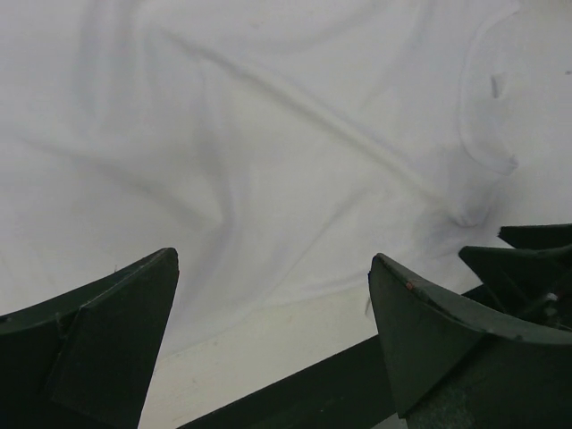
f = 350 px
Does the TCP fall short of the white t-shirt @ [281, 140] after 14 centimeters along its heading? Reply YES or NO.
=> YES
